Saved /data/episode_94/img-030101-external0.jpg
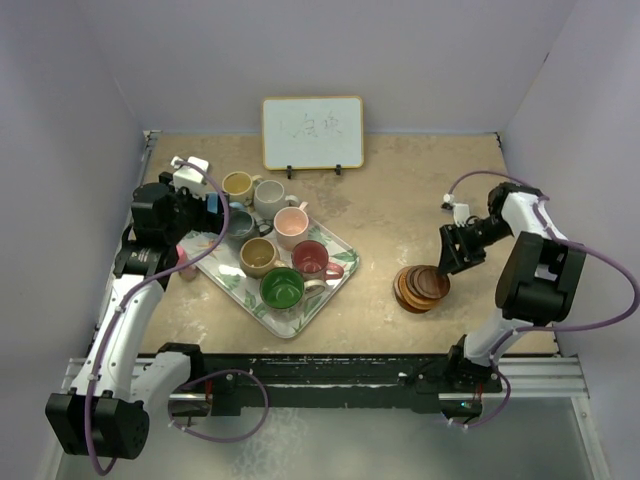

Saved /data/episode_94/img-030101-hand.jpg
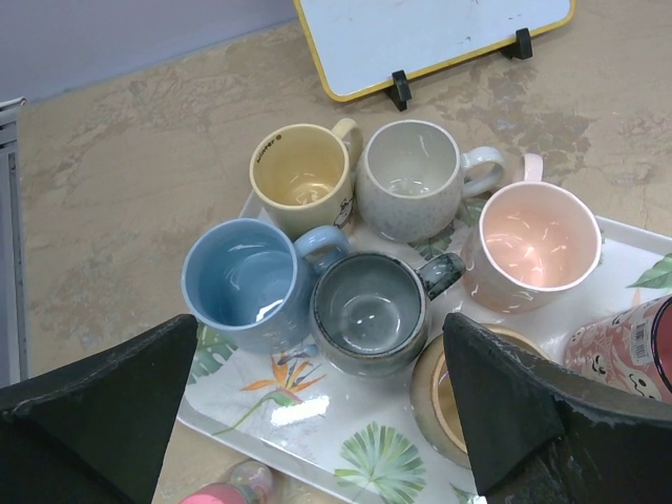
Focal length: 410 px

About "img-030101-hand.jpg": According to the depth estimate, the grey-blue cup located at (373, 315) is thirty-six centimetres from the camera.
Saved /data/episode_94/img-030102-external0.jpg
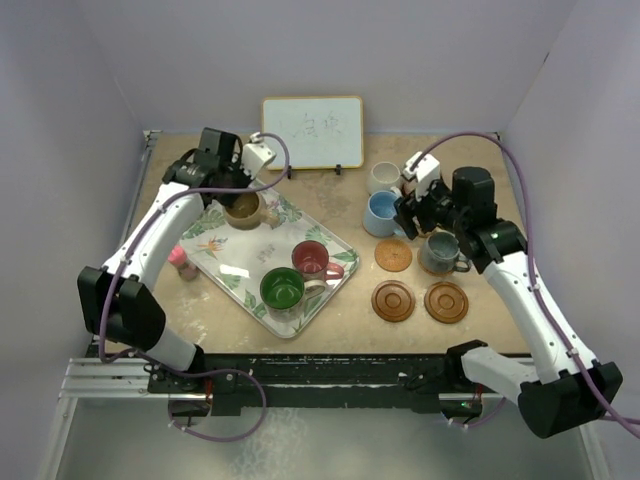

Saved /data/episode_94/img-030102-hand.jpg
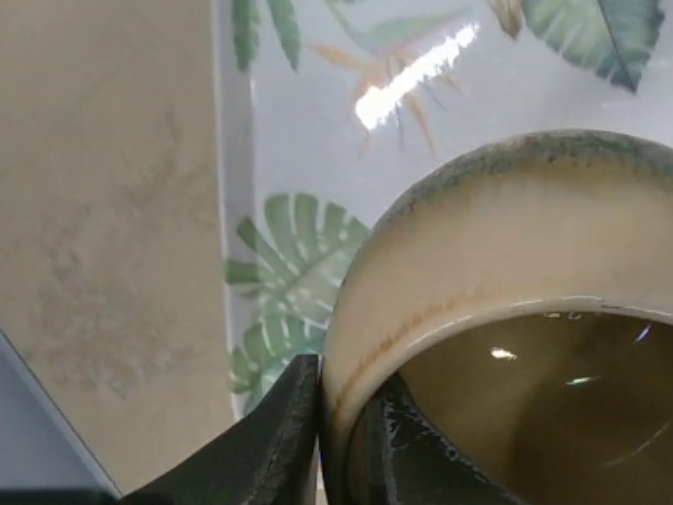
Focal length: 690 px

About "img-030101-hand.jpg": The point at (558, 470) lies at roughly seven centimetres from the camera.
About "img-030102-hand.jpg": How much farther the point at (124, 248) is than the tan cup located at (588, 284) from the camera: thirty-two centimetres.
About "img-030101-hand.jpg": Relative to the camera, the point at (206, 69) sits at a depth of fifty centimetres.
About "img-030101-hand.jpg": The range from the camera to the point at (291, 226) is thirty-four centimetres.
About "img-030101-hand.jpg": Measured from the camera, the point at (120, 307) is forty centimetres away.
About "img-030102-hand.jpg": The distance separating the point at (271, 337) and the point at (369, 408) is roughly twenty-seven centimetres.
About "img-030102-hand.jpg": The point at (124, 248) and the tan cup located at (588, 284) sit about thirty-six centimetres from each other.
